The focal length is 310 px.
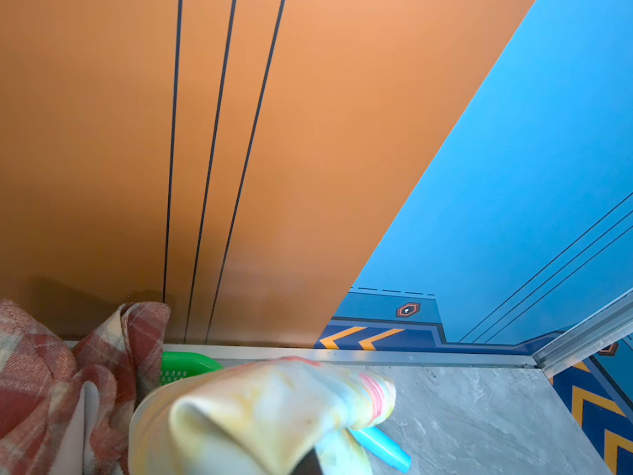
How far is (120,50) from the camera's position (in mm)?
222

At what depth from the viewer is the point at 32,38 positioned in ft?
0.666

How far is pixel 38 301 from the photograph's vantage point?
37.5cm

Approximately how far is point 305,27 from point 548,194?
0.381m

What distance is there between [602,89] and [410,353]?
0.489m

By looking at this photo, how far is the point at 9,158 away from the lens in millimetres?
253

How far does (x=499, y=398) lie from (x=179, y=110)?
0.740 m

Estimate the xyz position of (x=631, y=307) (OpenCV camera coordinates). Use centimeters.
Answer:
(60.2, 12.6, 68.2)

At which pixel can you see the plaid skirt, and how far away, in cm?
(24,393), 24.8 cm

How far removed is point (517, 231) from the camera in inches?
19.07

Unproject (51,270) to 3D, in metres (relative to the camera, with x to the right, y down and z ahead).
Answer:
(-0.327, 0.038, 0.345)

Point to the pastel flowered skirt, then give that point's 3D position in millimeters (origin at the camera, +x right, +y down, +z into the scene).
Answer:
[254,423], at (-15, 42, 74)

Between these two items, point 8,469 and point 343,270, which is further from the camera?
point 343,270

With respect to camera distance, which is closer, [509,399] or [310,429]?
[310,429]

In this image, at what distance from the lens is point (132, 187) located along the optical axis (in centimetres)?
30.0

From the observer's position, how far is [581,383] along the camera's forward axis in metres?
0.762

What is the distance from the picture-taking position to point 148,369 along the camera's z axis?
1.141ft

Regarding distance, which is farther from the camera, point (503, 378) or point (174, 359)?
point (503, 378)

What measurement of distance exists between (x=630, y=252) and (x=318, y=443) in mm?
720
